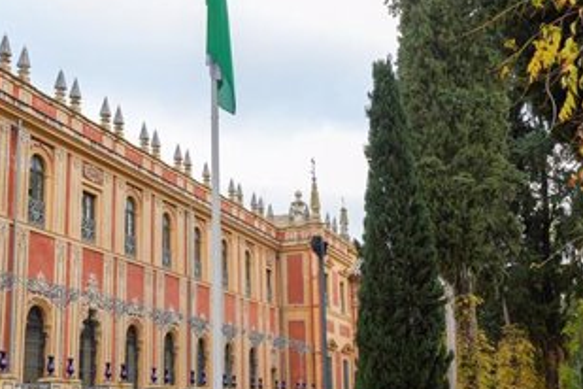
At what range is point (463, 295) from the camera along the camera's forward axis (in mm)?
17432

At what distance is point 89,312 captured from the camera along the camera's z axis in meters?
24.1

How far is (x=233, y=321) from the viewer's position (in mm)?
33818

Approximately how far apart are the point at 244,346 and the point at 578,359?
21.6 meters

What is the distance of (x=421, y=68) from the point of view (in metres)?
18.0

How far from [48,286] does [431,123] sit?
11.6 m

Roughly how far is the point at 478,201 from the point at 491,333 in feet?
37.8

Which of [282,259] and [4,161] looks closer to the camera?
[4,161]

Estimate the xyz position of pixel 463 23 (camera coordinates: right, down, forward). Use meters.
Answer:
(3.70, -3.73, 18.25)

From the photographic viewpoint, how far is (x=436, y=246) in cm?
1666

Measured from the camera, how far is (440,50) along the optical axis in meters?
18.3

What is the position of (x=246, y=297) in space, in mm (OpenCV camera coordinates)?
(-2035, 4544, 35371)

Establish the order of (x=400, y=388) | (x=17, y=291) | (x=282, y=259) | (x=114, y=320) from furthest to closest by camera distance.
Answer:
1. (x=282, y=259)
2. (x=114, y=320)
3. (x=17, y=291)
4. (x=400, y=388)

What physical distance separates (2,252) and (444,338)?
38.9 ft

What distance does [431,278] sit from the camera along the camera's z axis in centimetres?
1464

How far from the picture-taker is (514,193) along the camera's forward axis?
1873 centimetres

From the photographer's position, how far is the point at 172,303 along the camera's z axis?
29.2 meters

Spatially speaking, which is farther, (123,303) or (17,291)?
(123,303)

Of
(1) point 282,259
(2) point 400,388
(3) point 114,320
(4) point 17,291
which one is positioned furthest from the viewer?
(1) point 282,259

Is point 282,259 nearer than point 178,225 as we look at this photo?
No

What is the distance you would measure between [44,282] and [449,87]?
12176 mm

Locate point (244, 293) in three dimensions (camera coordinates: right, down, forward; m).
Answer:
(-2.11, 4.36, 35.21)

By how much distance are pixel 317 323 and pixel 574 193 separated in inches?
830
